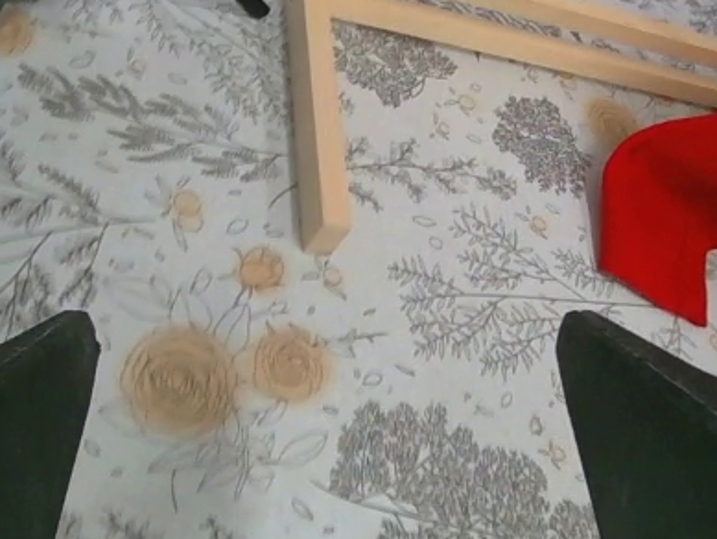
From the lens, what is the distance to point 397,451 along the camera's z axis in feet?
0.968

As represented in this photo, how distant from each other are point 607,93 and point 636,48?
40mm

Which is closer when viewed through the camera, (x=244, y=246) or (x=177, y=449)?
(x=177, y=449)

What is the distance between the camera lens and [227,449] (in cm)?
26.9

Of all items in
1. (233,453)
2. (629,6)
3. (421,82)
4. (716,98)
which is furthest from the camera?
(629,6)

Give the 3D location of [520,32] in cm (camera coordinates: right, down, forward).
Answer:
(8.5, -12.5, 41.1)

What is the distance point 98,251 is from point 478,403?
157mm

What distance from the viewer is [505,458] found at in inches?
12.31

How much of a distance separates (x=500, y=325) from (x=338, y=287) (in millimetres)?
75

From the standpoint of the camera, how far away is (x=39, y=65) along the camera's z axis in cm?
30.5

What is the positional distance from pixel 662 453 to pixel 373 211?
24.2 centimetres

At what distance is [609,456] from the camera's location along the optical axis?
126 millimetres

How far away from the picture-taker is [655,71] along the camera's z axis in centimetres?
44.8

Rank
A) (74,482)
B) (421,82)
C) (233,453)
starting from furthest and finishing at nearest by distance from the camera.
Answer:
(421,82) > (233,453) > (74,482)

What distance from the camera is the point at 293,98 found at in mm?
346

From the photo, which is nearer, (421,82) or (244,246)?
(244,246)

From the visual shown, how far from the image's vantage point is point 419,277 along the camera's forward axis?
335 mm

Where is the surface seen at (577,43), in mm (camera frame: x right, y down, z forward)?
(123, -127, 439)

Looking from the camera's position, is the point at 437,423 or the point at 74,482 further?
the point at 437,423

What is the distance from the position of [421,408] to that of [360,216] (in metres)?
0.084

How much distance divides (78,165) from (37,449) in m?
0.194

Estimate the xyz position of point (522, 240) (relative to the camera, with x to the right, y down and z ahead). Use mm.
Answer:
(76, -14, 369)

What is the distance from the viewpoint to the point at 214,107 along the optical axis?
0.331m
